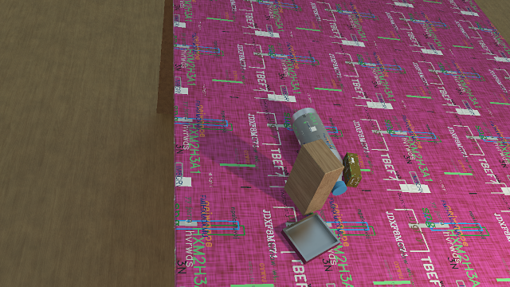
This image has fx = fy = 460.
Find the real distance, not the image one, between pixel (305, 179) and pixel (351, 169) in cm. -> 14.6 cm.
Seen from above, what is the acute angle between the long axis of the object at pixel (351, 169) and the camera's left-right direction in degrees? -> 90 degrees.
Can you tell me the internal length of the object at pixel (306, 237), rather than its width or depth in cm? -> 7.5 cm.
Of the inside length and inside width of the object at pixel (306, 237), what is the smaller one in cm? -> 6.4 cm.
